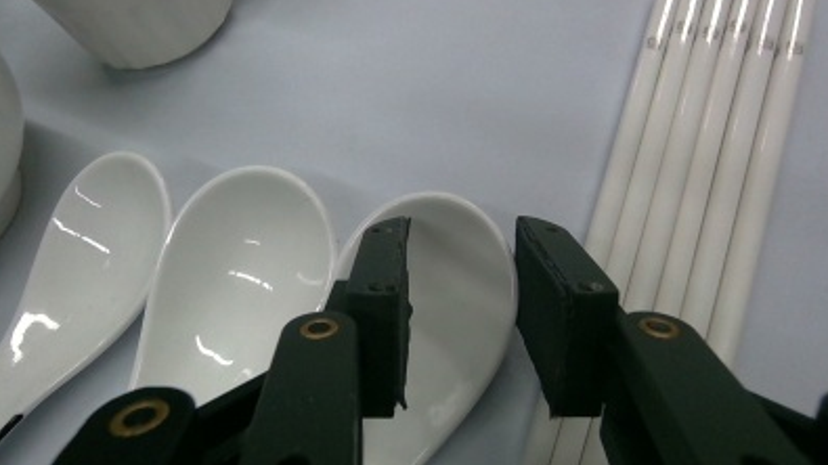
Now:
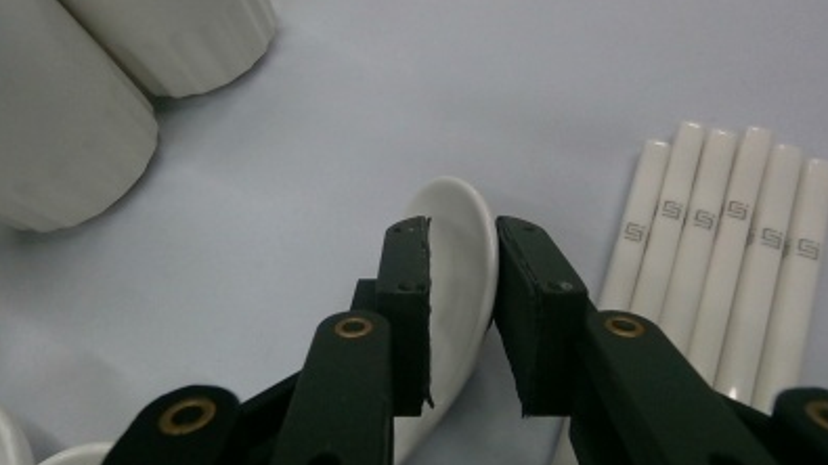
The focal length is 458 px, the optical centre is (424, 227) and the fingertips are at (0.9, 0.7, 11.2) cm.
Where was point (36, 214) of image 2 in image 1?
[137, 46]
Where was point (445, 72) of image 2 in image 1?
out of view
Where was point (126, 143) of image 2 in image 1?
out of view
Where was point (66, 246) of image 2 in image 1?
[156, 83]
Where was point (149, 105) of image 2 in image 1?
out of view
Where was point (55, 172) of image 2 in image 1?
out of view
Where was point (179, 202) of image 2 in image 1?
[255, 49]
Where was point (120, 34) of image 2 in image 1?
out of view
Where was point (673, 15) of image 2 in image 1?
out of view
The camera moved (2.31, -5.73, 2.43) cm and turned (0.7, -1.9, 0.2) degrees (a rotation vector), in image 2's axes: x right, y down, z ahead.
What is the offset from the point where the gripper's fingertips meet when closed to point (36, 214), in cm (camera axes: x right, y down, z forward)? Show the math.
Match in image 1: (137, 46)
Lens distortion: small
Corrected for the turn = (137, 46) rotated by (-0.7, 1.9, -0.2) degrees = (158, 57)
Parallax in y = 57 - 214 = -157 px
Pixels from centre = 57 - 227 = -170 px
Depth = (focal length · move down - pixels from centre · move ahead) / parallax = (458 · (-5.73) - (-170) · 2.43) / (-157) = (-2624.34 - (-413.1)) / (-157) = -2211.24 / (-157) = 14.1 cm
Right of the camera ≈ -12.1 cm
Down from the camera ≈ -0.4 cm
From the fingertips = (right, down, depth) - fingertips = (-12.1, -0.4, 14.1) - (0.9, 0.7, 11.2) = (-13.0, -1.1, 2.9) cm
Is that point where the fingertips would close? no
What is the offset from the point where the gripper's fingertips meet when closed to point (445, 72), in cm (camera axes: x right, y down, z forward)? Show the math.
Match in image 1: out of view, so can't triangulate
Estimated depth ≈ 16.2 cm
Right of the camera = (x - centre x) · depth / focal length = (445 - 424) · 16.2 / 458 = 0.7 cm
Down from the camera = (y - centre y) · depth / focal length = (72 - 227) · 16.2 / 458 = -5.5 cm
From the fingertips = (right, down, depth) - fingertips = (0.7, -5.5, 16.2) - (0.9, 0.7, 11.2) = (-0.2, -6.2, 5.0) cm
Is that point where the fingertips would close? no
